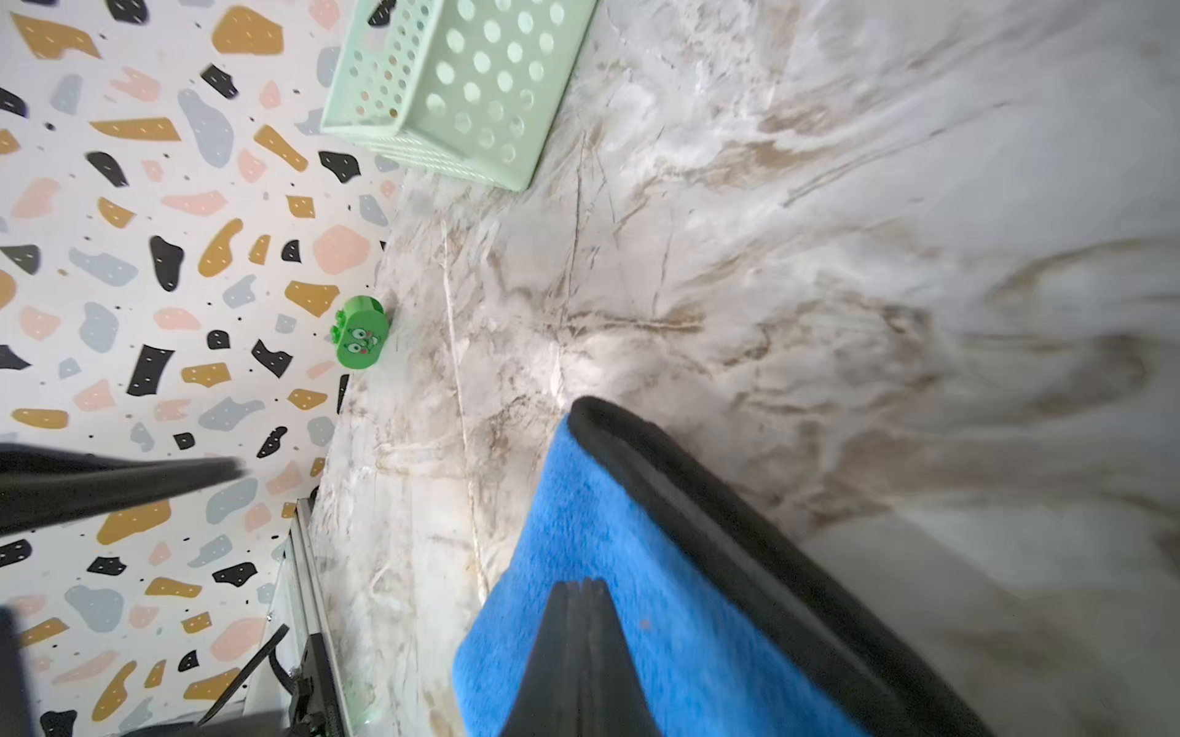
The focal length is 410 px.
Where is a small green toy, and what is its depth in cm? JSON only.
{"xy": [362, 326], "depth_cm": 39.4}
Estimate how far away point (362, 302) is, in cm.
39.9
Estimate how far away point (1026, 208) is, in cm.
9.6
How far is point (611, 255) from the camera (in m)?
0.20
